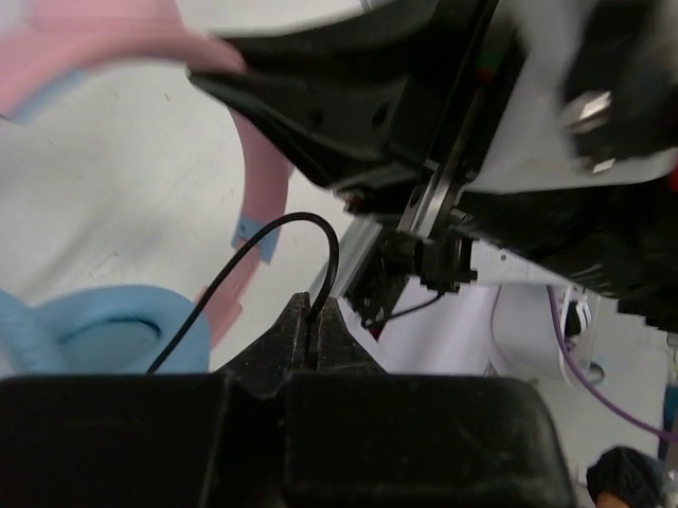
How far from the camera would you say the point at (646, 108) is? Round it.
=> around 3in
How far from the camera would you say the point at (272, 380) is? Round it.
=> around 3in
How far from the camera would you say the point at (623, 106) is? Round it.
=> around 3in
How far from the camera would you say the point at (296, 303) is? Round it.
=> around 5in
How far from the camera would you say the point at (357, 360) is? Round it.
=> around 3in
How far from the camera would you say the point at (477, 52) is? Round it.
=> around 5in
